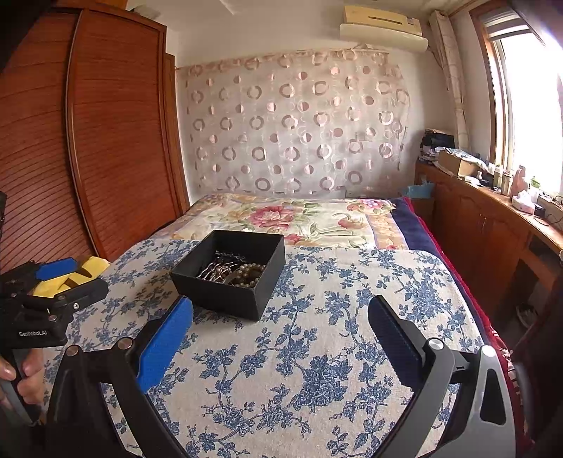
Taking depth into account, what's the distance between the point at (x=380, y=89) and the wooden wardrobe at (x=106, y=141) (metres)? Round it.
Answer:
2.18 meters
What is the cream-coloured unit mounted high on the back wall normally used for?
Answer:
It is an air conditioner, normally used to cool the air in a room.
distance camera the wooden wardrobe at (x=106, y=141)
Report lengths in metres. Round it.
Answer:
0.70 meters
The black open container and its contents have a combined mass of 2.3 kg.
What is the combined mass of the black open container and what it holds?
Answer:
The combined mass is 2.3 kg.
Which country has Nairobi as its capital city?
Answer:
Nairobi is the capital city of Kenya.
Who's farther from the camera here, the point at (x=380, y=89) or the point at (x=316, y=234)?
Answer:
the point at (x=380, y=89)
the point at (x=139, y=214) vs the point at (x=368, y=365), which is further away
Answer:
the point at (x=139, y=214)
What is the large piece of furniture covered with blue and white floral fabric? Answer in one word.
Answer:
Bed
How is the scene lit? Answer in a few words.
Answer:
Bright daylight from the right
